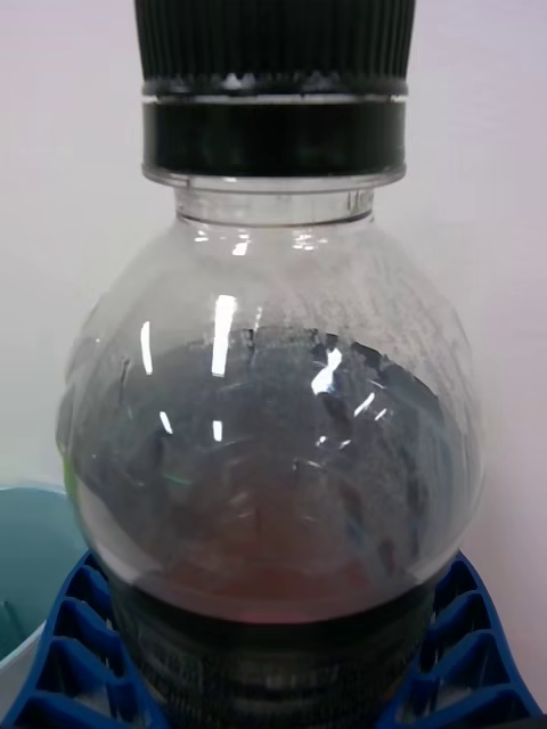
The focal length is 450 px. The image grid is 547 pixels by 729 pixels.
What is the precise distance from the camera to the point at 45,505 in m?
0.32

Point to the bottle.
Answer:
[275, 457]
